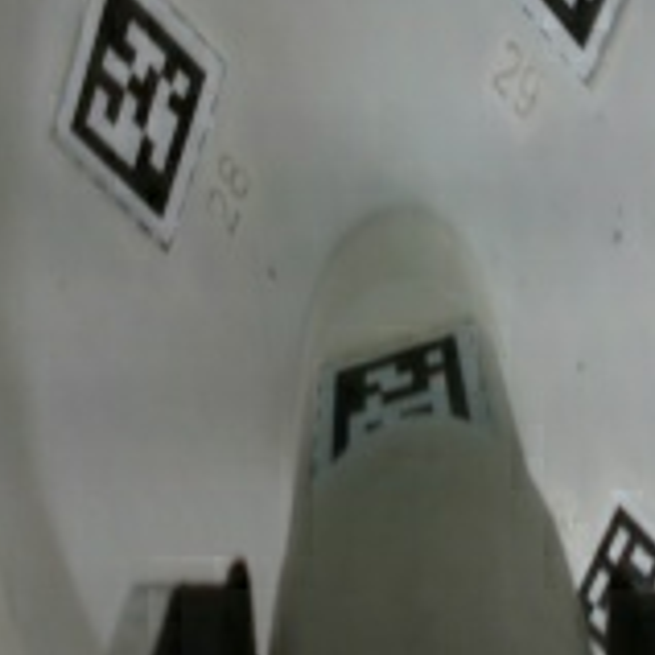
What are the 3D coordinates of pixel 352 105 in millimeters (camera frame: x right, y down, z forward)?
(5, -26, 135)

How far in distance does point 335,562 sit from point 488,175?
77 mm

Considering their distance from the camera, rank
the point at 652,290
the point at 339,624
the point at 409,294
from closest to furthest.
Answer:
the point at 339,624 < the point at 409,294 < the point at 652,290

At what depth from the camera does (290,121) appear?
5.35 inches

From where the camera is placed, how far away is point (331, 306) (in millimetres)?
137

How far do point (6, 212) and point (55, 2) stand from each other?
0.028 m

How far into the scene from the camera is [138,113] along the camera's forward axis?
0.137m

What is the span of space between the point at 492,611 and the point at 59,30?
110mm

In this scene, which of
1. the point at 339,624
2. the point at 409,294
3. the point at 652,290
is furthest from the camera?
the point at 652,290

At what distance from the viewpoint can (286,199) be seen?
13.9 centimetres

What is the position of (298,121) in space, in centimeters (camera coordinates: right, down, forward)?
(-0.6, -2.4, 13.6)

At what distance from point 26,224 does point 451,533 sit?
0.352 feet

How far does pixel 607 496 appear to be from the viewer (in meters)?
0.150

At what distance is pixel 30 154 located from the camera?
14.0cm

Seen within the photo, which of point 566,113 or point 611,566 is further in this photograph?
point 611,566

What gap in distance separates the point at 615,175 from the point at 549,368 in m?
0.028

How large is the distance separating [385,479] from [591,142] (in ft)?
0.261

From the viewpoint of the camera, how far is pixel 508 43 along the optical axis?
0.130m

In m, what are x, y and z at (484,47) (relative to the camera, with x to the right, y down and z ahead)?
(0.032, -0.032, 0.131)

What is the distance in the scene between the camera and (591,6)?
5.02 inches

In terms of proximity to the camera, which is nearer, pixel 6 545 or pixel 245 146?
pixel 245 146

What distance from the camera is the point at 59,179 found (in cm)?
14.1

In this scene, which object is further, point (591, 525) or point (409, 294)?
point (591, 525)
